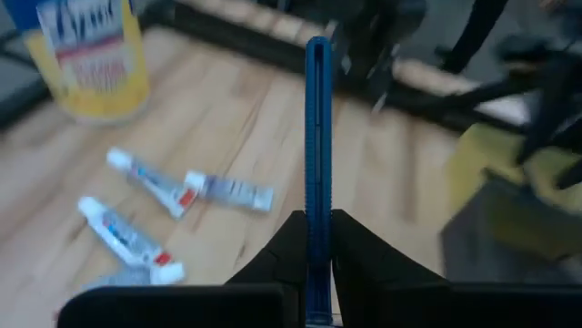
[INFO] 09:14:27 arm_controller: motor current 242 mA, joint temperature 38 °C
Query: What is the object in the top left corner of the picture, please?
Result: A yellow container with a label
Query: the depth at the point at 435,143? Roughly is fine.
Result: Approx. 48 centimetres.
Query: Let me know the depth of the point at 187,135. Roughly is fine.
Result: Approx. 38 centimetres.
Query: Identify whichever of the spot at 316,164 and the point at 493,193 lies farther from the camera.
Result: The point at 493,193.
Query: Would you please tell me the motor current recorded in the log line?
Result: The motor current recorded is 242 mA.
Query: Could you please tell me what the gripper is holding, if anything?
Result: A long, thin blue object
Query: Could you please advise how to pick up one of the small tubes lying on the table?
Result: Grip it gently around the middle so that its contents aren't squeezed out.
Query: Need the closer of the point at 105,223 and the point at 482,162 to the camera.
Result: The point at 105,223.
